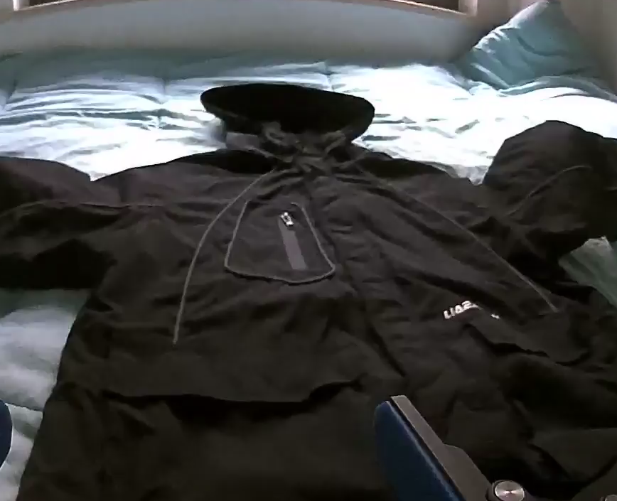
Operator: So how far away from us is the blue pillow @ [532, 46] in this picture (cm)? Answer in JSON.
Robot: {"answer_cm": 93.6}
Operator: camera to the spot at pixel [185, 13] longer than camera to the large black hooded jacket @ [276, 298]? Answer in JSON.
Robot: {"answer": true}
Operator: Along the viewing direction, how far away is the spot at pixel [25, 109] (cm)? Answer in JSON.
Robot: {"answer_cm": 74.3}
Operator: Kindly provide the distance between the spot at pixel [570, 316] and the blue pillow @ [532, 46]. I need it in cm. Answer in JSON.
Robot: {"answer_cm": 84.5}
Operator: Roughly how far is the large black hooded jacket @ [276, 298] from the spot at pixel [35, 303] in the actual scene (cm)? Answer in JSON.
Robot: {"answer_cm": 22.3}
Operator: How much distance separates the camera from the spot at pixel [198, 47] (cm)? Answer in JSON.
Robot: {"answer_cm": 99.4}
Operator: Distance between the spot at pixel [347, 3] and the spot at pixel [198, 47] please
I need it in cm. Answer in JSON.
Robot: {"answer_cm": 39.7}
